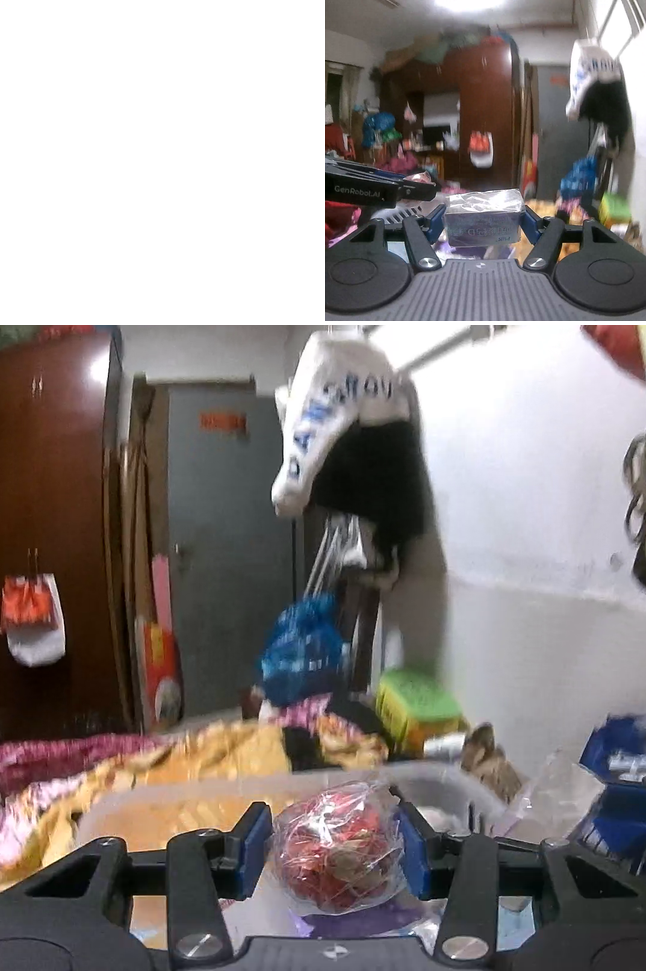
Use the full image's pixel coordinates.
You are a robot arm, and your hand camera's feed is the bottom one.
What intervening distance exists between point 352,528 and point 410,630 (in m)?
0.379

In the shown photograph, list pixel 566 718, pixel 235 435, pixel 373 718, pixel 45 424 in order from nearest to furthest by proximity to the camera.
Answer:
pixel 566 718 < pixel 373 718 < pixel 45 424 < pixel 235 435

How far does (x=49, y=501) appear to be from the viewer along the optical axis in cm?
184.3

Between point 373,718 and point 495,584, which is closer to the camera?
point 495,584

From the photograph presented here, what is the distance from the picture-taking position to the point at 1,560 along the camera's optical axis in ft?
5.938

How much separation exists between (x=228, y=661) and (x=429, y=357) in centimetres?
195.6

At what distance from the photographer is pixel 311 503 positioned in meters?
1.163

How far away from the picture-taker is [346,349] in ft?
3.631

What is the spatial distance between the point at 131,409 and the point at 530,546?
8.100 feet

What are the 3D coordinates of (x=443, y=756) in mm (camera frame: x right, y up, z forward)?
(303, -266, 1080)

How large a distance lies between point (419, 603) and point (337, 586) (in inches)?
19.53

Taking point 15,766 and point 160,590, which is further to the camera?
point 160,590

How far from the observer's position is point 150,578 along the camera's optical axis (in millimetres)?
2431

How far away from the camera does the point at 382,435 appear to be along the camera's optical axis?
1.225m

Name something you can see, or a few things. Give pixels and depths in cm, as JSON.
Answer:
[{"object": "white wall", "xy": [502, 474], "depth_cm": 95.6}, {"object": "translucent white basket", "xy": [185, 794], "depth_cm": 29.3}, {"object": "grey door", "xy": [221, 554], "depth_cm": 249.4}, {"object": "green crate", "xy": [417, 706], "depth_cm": 115.6}, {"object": "blue bag", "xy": [633, 760], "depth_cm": 59.6}, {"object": "dark wooden wardrobe", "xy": [34, 525], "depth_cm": 184.0}]

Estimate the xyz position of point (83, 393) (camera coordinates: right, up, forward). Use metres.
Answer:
(-1.184, 1.326, 1.765)

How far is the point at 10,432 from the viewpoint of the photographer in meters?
1.668

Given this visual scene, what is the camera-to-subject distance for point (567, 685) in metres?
0.820
